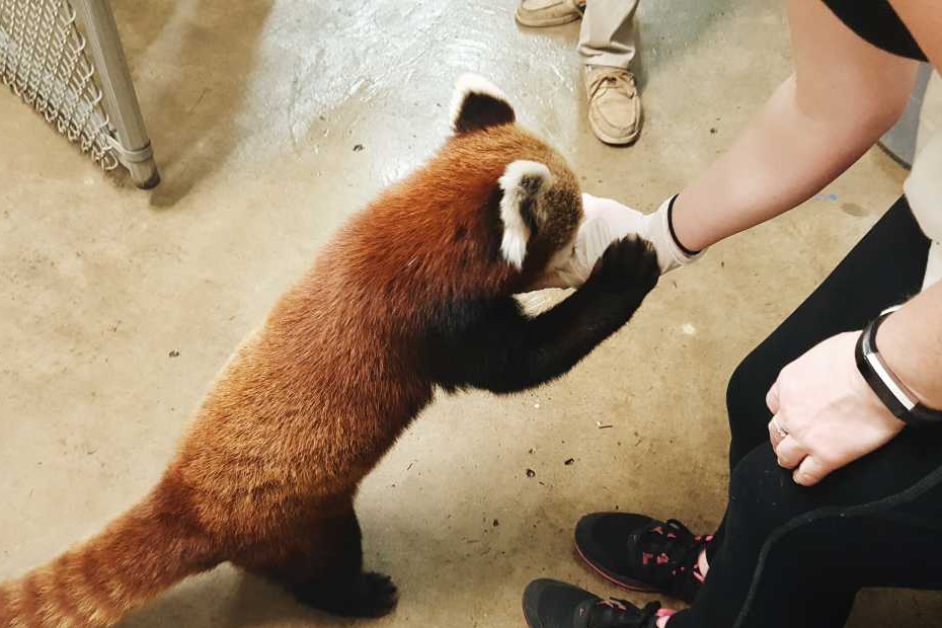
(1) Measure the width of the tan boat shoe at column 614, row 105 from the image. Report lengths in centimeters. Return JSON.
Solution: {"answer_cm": 8.4}
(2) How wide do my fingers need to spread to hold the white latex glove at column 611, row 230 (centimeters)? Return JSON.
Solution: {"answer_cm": 10.5}
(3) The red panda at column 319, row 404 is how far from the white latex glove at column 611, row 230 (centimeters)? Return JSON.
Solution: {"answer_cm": 37.8}
